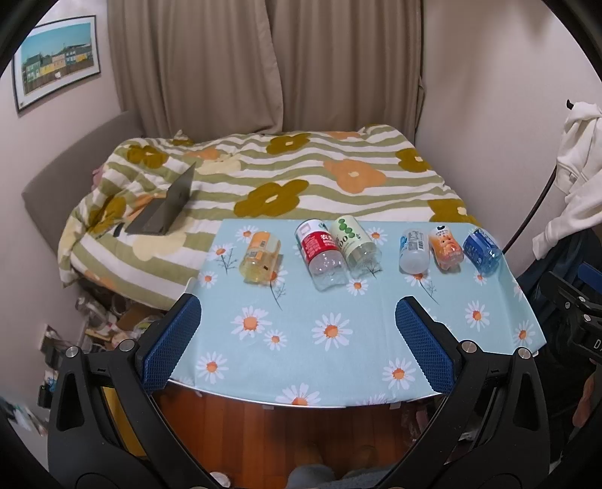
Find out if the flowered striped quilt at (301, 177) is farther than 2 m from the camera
no
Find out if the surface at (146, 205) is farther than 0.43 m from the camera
yes
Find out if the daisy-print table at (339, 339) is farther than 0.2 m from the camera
yes
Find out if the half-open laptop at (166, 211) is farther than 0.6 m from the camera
yes
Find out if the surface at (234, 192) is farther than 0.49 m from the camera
yes
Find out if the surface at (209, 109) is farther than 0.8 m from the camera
yes
